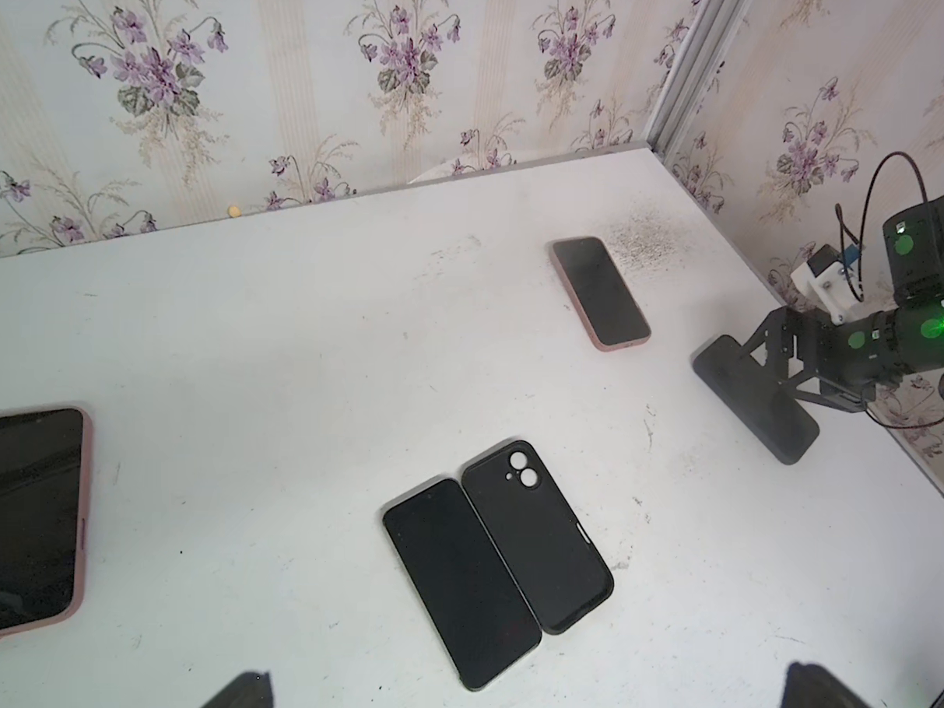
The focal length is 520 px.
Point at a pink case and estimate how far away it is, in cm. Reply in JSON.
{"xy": [78, 595], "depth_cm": 34.9}
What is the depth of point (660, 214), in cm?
73.2
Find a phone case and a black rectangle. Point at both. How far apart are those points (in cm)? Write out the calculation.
Phone case: at (555, 563), depth ≈ 44.4 cm
Black rectangle: at (451, 559), depth ≈ 42.3 cm
Gap across the image ≈ 8.5 cm
Depth gap = 44.4 − 42.3 = 2.1 cm
Distance = √(gap across the image² + depth gap²) = √(8.5² + 2.1²) = 8.8 cm
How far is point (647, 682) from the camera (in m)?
0.421
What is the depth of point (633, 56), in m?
0.725
